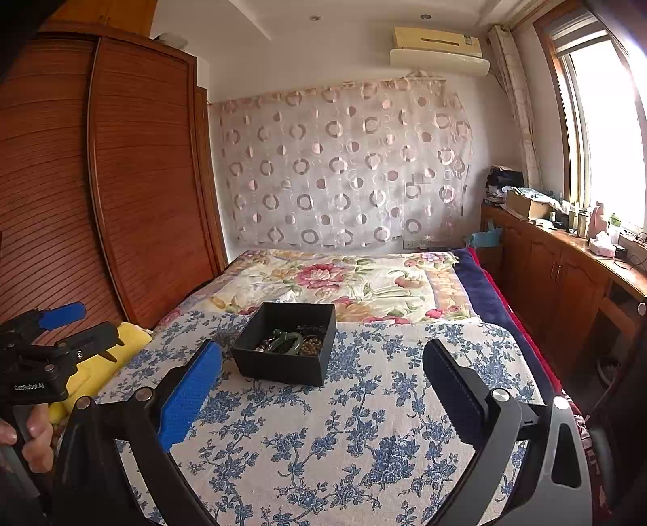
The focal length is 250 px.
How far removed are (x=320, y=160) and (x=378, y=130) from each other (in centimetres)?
56.9

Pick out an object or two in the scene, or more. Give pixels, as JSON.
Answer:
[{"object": "bangle", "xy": [288, 340]}]

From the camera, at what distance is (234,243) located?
245.1cm

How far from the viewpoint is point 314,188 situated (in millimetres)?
2107

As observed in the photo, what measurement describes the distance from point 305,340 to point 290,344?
0.025m

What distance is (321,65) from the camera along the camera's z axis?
1.649 m

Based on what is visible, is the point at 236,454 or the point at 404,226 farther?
the point at 404,226

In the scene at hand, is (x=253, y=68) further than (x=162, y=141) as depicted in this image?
Yes

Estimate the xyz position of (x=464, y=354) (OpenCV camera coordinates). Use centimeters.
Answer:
(21.8, 12.5, 32.4)

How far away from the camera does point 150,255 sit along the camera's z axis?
0.950 metres

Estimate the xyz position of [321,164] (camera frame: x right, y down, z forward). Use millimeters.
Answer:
(-5, -935, 2009)

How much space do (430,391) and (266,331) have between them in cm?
28.3

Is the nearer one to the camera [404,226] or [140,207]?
[140,207]

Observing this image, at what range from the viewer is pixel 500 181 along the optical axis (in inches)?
60.83

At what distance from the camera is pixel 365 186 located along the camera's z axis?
202.4 centimetres

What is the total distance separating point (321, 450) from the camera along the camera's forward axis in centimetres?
22.2

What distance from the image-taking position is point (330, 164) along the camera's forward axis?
78.61 inches

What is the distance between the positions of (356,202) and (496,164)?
1381mm
